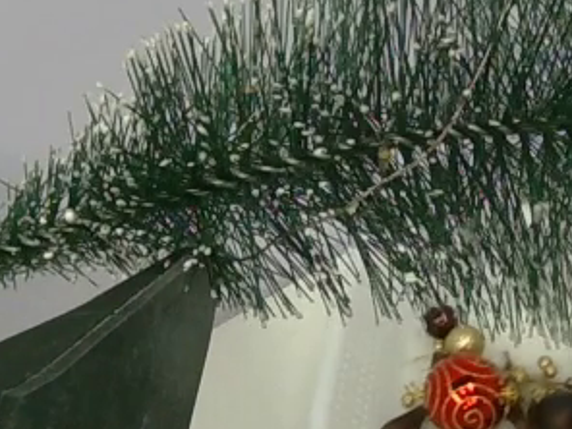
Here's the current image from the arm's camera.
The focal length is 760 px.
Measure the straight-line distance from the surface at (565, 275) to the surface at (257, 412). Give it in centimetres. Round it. ~70 cm.
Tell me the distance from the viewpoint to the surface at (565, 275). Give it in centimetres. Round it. ~16 cm.
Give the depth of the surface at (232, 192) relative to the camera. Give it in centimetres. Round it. ~16 cm.
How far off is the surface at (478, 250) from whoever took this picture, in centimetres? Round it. ~16 cm.
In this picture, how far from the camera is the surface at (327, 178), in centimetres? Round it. ~16 cm.
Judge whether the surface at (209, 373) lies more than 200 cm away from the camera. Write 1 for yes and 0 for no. 0
